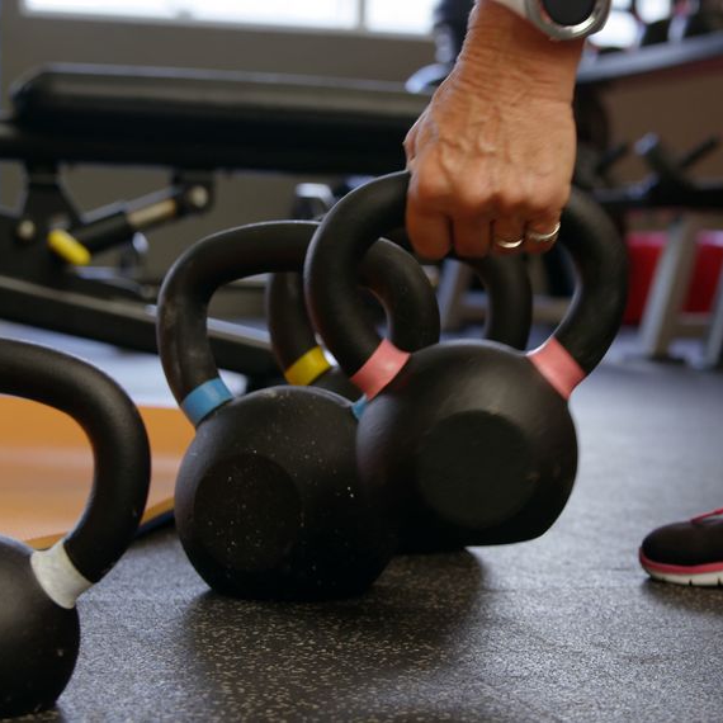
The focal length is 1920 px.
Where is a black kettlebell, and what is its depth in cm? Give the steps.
Location: (278, 434)
Opposite edges: (268, 223), (287, 599)
Apparent size = √((287 − 268)² + (599 − 223)²) = 376 px
Physical size ≈ 24.5 cm
Distance = focal length × physical size / apparent size = 1920 × 24.5 / 376 = 125.1 cm
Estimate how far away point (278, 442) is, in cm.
123.2
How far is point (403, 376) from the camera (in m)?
1.15
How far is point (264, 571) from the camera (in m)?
1.27
